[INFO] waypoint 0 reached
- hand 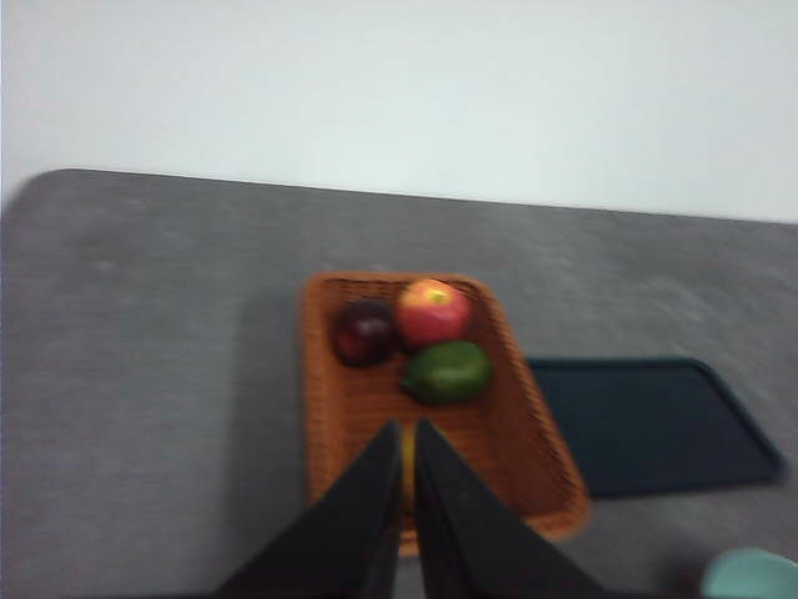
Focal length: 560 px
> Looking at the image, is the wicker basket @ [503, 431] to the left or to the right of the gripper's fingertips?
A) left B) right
B) right
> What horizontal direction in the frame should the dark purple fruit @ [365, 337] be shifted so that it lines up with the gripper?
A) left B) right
B) right
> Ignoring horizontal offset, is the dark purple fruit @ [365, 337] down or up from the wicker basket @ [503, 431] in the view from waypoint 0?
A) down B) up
B) up
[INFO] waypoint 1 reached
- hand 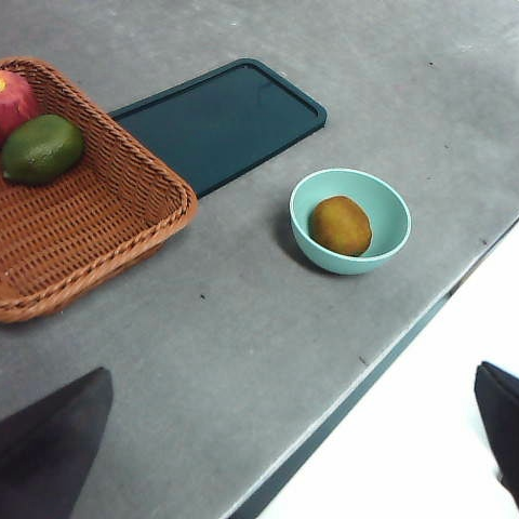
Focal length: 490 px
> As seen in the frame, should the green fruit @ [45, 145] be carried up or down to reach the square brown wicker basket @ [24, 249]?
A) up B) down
B) down
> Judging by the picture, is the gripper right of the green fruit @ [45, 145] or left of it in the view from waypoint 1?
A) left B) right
B) right
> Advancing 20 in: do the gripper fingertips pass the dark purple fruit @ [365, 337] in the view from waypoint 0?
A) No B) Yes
B) Yes
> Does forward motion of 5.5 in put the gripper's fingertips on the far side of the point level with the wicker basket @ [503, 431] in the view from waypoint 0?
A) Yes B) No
B) No
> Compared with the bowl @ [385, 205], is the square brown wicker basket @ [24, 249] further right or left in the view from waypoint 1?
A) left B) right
A) left
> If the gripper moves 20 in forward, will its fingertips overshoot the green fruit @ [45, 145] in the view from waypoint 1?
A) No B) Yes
B) Yes
